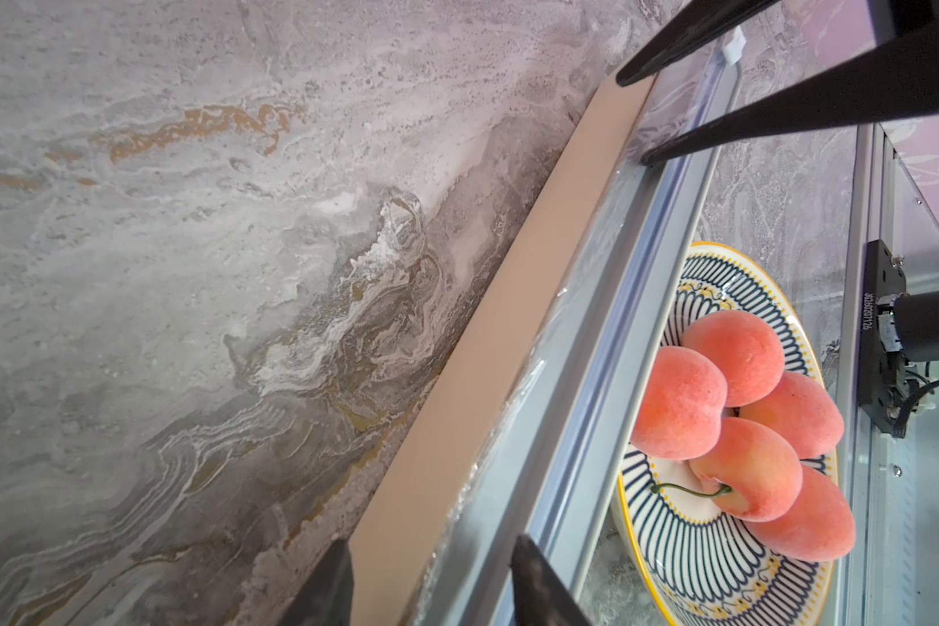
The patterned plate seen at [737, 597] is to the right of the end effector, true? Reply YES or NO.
YES
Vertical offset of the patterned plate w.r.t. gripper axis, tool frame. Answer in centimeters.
down: 13cm
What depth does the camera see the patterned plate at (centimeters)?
22cm
